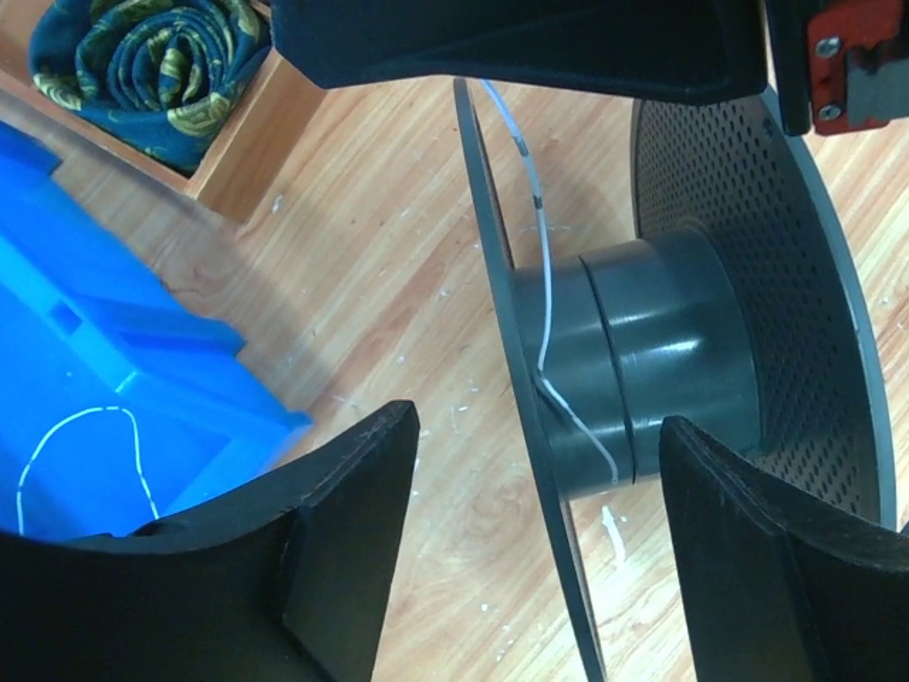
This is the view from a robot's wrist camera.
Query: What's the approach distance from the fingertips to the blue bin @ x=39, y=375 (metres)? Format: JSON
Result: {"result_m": 0.101}
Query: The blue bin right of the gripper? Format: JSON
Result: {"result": false}
